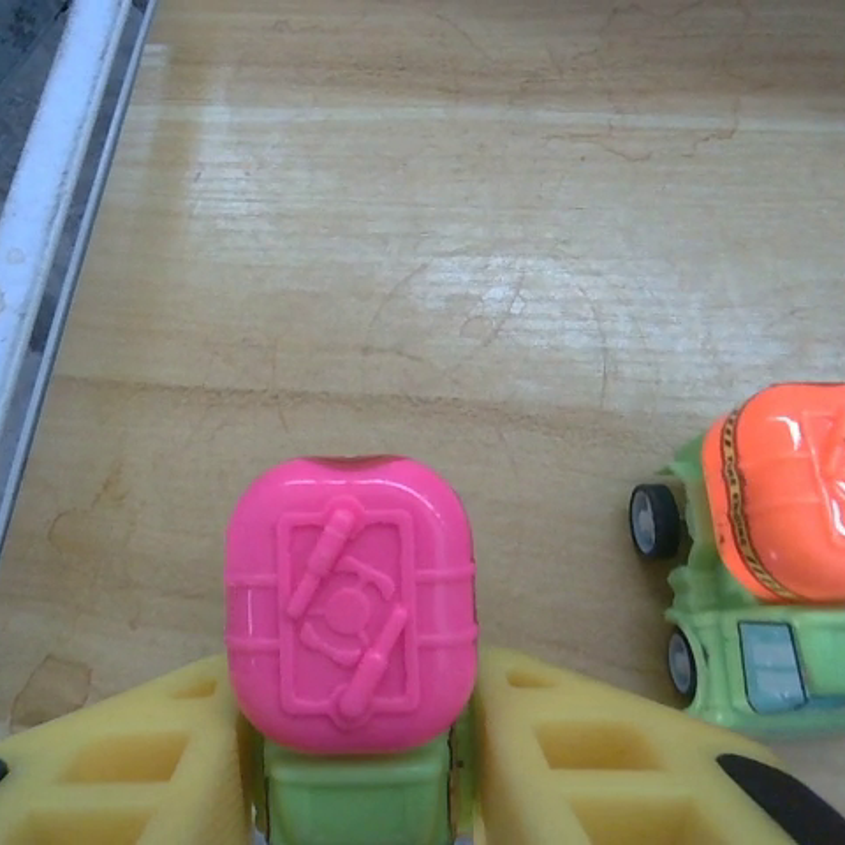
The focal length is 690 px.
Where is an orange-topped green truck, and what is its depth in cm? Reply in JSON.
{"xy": [782, 509], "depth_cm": 8.7}
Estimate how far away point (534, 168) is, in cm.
14.9
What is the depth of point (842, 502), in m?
0.086
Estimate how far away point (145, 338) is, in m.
0.143
